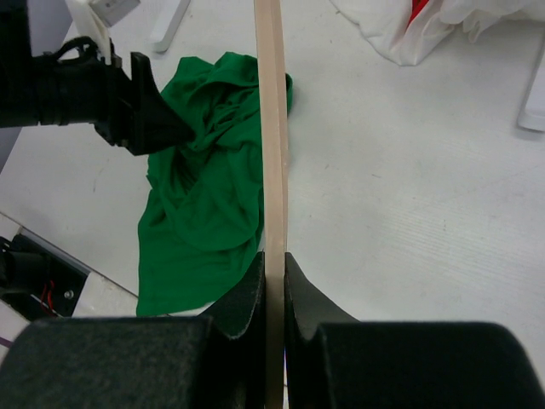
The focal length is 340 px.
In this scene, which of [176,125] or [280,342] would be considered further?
[176,125]

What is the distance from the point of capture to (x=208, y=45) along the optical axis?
551 millimetres

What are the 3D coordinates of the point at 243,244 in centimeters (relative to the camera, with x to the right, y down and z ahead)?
(-4.6, 4.3, 42.5)

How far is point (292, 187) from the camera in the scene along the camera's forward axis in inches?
17.60

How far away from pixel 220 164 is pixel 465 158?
295mm

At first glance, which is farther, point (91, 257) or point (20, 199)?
point (20, 199)

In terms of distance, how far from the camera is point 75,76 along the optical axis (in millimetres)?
304

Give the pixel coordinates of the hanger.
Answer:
(271,128)

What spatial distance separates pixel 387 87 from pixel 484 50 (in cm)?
11.7

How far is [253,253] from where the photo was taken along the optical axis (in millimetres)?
422

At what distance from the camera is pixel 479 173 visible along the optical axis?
374 mm

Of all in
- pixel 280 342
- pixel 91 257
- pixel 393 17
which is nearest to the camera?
pixel 280 342

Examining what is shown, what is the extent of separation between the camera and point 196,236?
0.428m

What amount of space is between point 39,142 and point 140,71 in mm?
456

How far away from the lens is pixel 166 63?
0.575m

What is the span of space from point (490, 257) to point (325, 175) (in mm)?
208

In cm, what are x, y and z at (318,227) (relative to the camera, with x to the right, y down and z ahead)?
(5.0, 2.3, 42.3)

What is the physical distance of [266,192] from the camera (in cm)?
12.1
